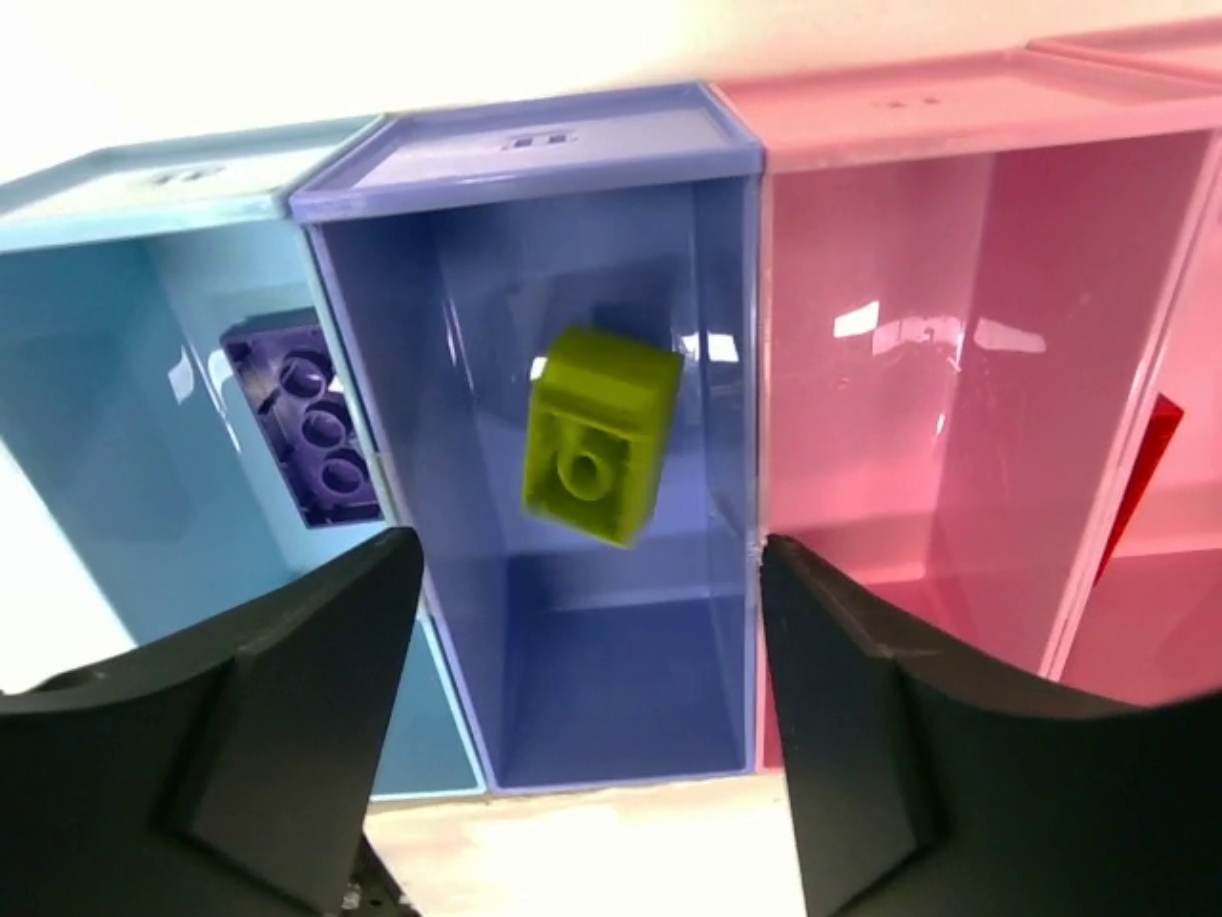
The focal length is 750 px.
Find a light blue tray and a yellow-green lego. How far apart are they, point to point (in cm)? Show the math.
Light blue tray: pixel (115, 421), depth ≈ 17.6 cm
Yellow-green lego: pixel (602, 434), depth ≈ 18.9 cm
Offset across the image ≈ 11.5 cm
Depth offset = 18.9 - 17.6 = 1.3 cm
Straight-line distance = sqrt(offset across the image^2 + depth offset^2) = sqrt(11.5^2 + 1.3^2) = 11.6 cm
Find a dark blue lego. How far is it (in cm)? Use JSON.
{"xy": [306, 421], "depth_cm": 20.7}
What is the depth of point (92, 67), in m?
0.17
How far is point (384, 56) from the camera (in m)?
0.17
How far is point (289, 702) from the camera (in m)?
0.09
